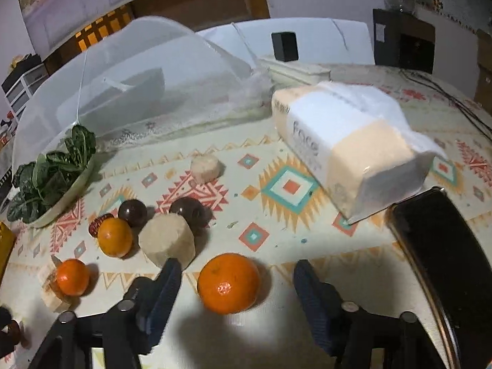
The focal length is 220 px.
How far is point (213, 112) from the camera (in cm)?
26.0
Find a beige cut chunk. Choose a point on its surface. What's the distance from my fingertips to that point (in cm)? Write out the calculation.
Where the fingertips would meet: pixel (238, 266), depth ≈ 12.9 cm
Beige cut chunk: pixel (165, 236), depth ≈ 13.7 cm
Ahead = object depth - fingertip depth = 13.7 - 12.9 = 0.8 cm
Right of the fingertips ≈ -4.7 cm
Down from the fingertips ≈ -1.6 cm
Total distance = sqrt(ahead^2 + right^2 + down^2) = sqrt(0.8^2 + (-4.7)^2 + (-1.6)^2) = 5.0 cm
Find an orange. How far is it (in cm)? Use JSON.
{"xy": [228, 282], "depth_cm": 10.9}
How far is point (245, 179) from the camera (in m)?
0.202
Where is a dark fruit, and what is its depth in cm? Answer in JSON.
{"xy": [132, 211], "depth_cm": 17.8}
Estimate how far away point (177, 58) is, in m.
0.251
